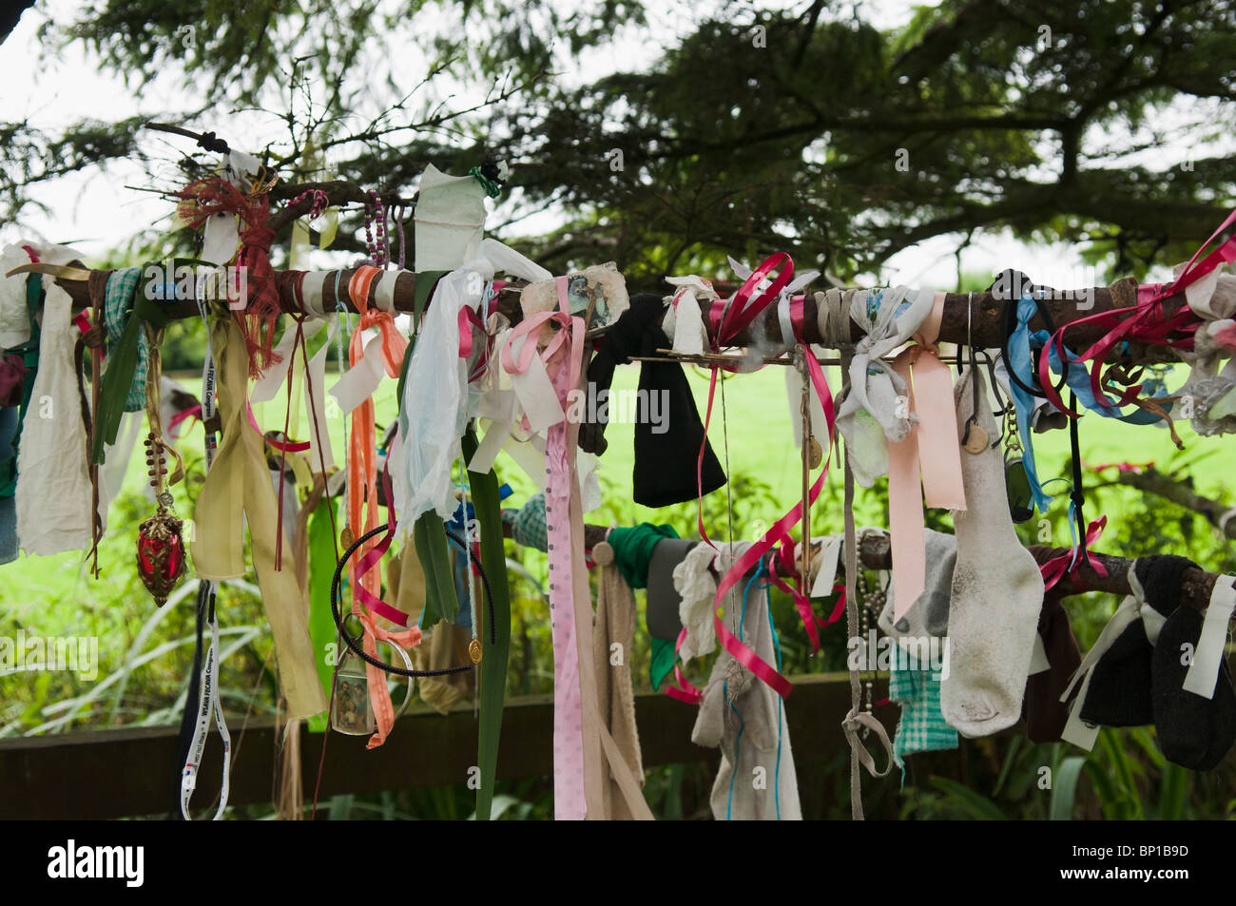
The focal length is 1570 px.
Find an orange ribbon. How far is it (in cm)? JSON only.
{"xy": [370, 492], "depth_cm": 151.6}
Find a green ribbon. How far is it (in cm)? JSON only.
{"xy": [501, 622], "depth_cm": 142.7}
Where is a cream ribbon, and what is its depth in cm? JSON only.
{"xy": [252, 505], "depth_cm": 150.1}
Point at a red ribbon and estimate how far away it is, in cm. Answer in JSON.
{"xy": [782, 530], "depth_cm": 147.7}
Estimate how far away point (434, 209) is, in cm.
144.1
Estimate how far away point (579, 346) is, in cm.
136.5
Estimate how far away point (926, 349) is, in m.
1.354
